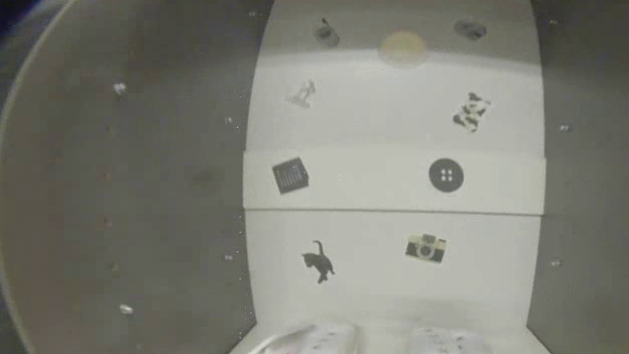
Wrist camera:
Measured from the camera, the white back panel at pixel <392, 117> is 14.5 in away.
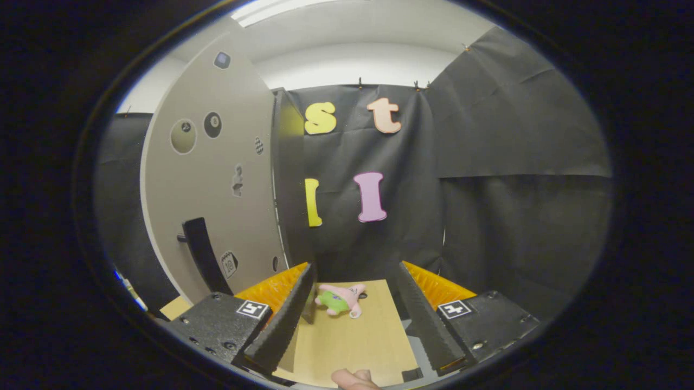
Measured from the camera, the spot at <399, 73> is 38.8 in away.
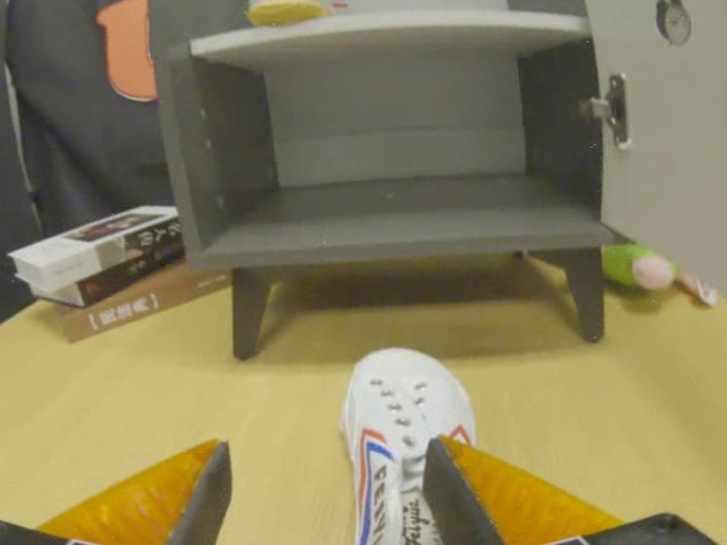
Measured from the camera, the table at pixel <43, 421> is 11.9 in away.
